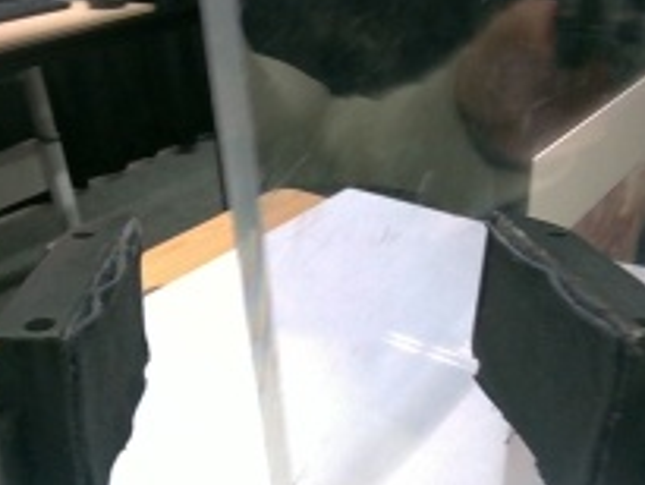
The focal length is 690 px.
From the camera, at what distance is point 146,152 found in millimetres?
2721

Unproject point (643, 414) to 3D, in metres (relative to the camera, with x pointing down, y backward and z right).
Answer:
(0.020, -0.079, 0.036)

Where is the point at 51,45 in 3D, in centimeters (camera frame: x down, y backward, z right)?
(-36.8, -127.2, -50.8)

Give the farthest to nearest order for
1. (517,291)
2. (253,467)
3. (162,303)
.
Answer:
(162,303), (253,467), (517,291)

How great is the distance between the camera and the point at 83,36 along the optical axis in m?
1.321

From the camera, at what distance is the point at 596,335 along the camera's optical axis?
80 millimetres

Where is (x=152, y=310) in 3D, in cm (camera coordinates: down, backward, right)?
(5.5, -54.3, -13.8)

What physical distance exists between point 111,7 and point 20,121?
2.348 ft

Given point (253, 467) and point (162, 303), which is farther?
point (162, 303)

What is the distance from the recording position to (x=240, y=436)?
0.405 meters

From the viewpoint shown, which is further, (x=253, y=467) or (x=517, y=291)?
(x=253, y=467)

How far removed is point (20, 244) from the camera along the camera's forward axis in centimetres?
218.3

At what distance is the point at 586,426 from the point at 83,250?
7.0cm

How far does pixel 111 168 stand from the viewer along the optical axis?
260.2 centimetres

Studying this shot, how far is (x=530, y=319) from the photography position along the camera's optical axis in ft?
0.314

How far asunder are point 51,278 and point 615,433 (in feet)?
0.234

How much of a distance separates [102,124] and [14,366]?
8.548 ft

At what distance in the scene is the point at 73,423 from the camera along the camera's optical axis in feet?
0.248

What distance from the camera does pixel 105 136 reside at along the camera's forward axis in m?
2.539

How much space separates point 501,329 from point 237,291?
1.548 ft

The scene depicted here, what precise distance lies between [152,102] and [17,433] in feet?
8.965

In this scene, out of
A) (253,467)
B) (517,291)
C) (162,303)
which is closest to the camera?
(517,291)
